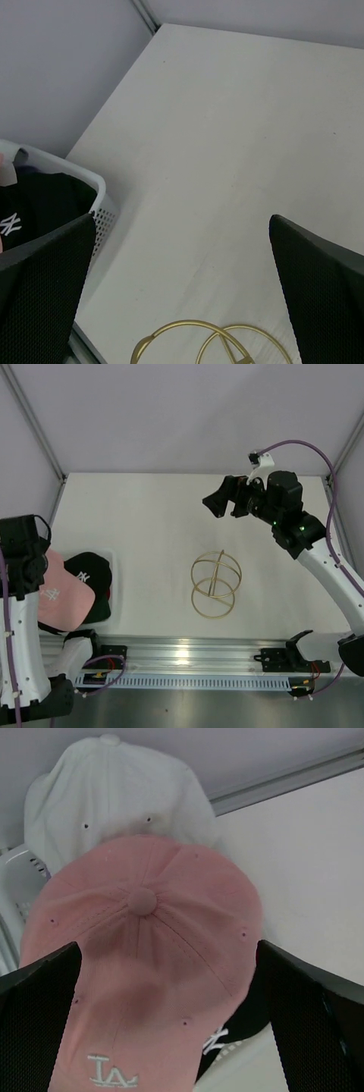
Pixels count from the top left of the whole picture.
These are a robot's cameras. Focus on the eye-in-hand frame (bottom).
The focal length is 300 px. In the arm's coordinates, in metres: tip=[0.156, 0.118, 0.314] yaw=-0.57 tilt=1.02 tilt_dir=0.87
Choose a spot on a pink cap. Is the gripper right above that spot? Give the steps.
Pink cap: at (146, 955)
Going straight down, the gripper lands at: (155, 944)
Offset right in the picture ≈ -0.005 m
Offset up in the picture ≈ -0.007 m
Picture right, in the arm's axes = (cos(yaw), sin(yaw)) = (cos(-0.57), sin(-0.57)) = (0.842, -0.540)
Picture up, in the arm's axes = (-sin(yaw), cos(yaw)) = (0.540, 0.842)
Move = offset right × picture right + offset up × picture up = -0.005 × (0.842, -0.540) + (-0.007) × (0.540, 0.842) = (-0.008, -0.003) m
Goal = tip + move = (0.156, 0.118) + (-0.008, -0.003) = (0.148, 0.115) m
Distance to move = √((-0.008)² + (-0.003)²) = 0.009 m
Lined up (within 0.02 m)? 0.009 < 0.02, so yes
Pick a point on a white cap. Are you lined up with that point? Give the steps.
White cap: at (115, 797)
Going straight down, the gripper lands at: (155, 944)
Offset right in the picture ≈ -0.024 m
Offset up in the picture ≈ 0.122 m
Picture right, in the arm's axes = (cos(yaw), sin(yaw)) = (cos(-0.57), sin(-0.57)) = (0.842, -0.540)
Picture up, in the arm's axes = (-sin(yaw), cos(yaw)) = (0.540, 0.842)
Move = offset right × picture right + offset up × picture up = -0.024 × (0.842, -0.540) + 0.122 × (0.540, 0.842) = (0.046, 0.116) m
Goal = tip + move = (0.156, 0.118) + (0.046, 0.116) = (0.202, 0.234) m
Distance to move = √(0.046² + 0.116²) = 0.125 m
Lined up (within 0.02 m)? 0.125 ≥ 0.02, so no
